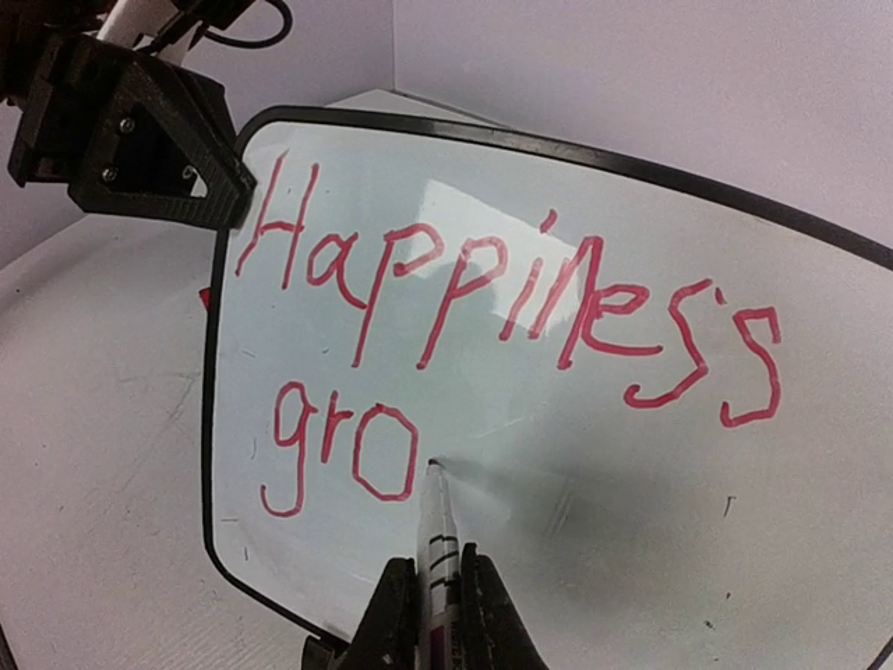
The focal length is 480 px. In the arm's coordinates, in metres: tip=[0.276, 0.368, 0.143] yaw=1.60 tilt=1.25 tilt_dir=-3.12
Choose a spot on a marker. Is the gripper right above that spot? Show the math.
Marker: pixel (438, 536)
Where the gripper would land: (437, 656)
Error right in the image ≈ -0.002 m
Error up in the image ≈ 0.009 m
Image right, in the arm's axes = (cos(yaw), sin(yaw)) = (cos(1.60), sin(1.60)) = (-0.029, 1.000)
Image up, in the arm's axes = (-sin(yaw), cos(yaw)) = (-1.000, -0.029)
Move = error right × image right + error up × image up = -0.002 × (-0.029, 1.000) + 0.009 × (-1.000, -0.029) = (-0.009, -0.002) m
Target = tip + move = (0.276, 0.368) + (-0.009, -0.002) = (0.267, 0.366) m
Distance to move = √((-0.009)² + (-0.002)²) = 0.009 m
Lined up (within 0.02 m)? 0.009 < 0.02, so yes
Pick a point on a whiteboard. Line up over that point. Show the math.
Whiteboard: pixel (636, 352)
Where the gripper would land: (437, 656)
Error right in the image ≈ 0.052 m
Error up in the image ≈ 0.052 m
Image right, in the arm's axes = (cos(yaw), sin(yaw)) = (cos(1.60), sin(1.60)) = (-0.029, 1.000)
Image up, in the arm's axes = (-sin(yaw), cos(yaw)) = (-1.000, -0.029)
Move = error right × image right + error up × image up = 0.052 × (-0.029, 1.000) + 0.052 × (-1.000, -0.029) = (-0.054, 0.050) m
Target = tip + move = (0.276, 0.368) + (-0.054, 0.050) = (0.222, 0.418) m
Distance to move = √((-0.054)² + 0.050²) = 0.074 m
Lined up to begin with (within 0.02 m)? 0.074 ≥ 0.02, so no
